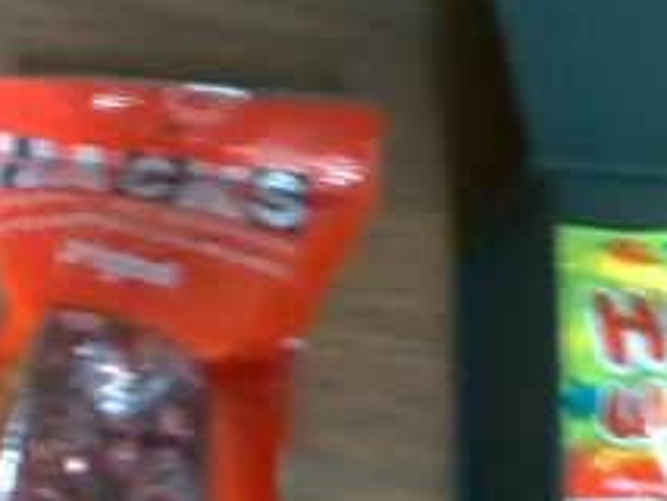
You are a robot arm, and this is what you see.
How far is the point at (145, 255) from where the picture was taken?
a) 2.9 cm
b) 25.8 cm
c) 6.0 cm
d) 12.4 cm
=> b
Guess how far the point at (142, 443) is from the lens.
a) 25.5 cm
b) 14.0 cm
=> a
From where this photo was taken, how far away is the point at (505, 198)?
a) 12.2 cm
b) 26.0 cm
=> b
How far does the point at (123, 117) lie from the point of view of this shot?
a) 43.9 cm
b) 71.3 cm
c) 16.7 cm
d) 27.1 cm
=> d
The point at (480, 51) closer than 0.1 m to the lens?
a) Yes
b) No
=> b
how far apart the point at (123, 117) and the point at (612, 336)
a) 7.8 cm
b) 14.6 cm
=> b
